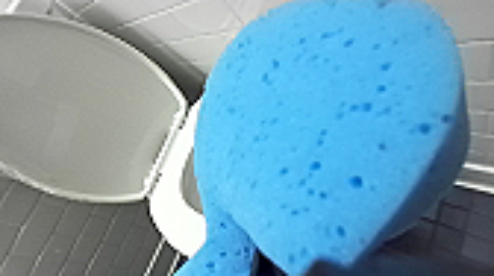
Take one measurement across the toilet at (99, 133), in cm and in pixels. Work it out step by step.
Real size: about 36.0 cm
Endpoints: (71, 197), (137, 49)
Apparent size = sqrt((137 - 71)^2 + (197 - 49)^2) = 162 px
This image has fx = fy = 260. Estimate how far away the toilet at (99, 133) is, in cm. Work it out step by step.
Distance from the camera = focal length * real size / apparent size = 260 * 36.0 / 162 = 57.8 cm
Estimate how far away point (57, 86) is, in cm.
54.1
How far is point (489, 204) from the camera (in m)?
0.574
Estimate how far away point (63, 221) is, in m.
0.787
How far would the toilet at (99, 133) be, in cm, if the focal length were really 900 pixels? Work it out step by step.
Distance from the camera = focal length * real size / apparent size = 900 * 36.0 / 162 = 200.0 cm
